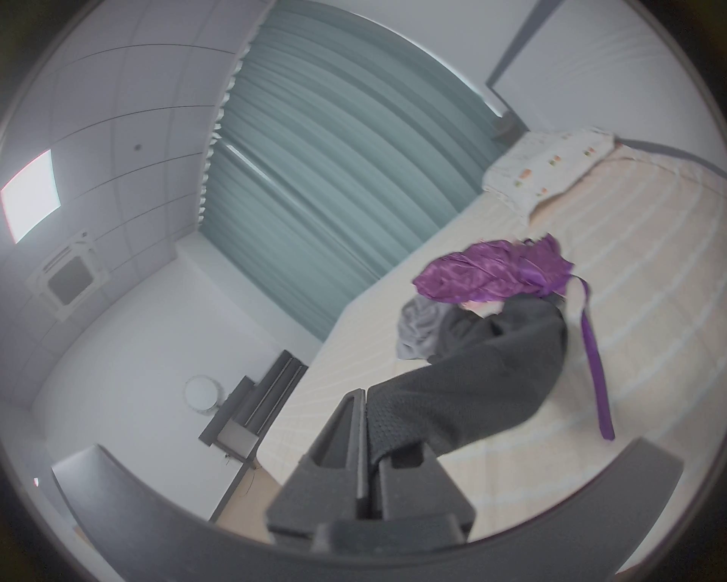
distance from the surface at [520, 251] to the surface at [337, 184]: 1.57 m
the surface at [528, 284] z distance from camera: 0.34 m
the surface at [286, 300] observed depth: 2.76 m
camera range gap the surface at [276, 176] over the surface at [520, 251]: 1.31 m
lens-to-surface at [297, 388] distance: 1.22 m
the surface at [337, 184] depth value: 1.57 m
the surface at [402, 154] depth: 1.27 m
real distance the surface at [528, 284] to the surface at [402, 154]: 1.38 m
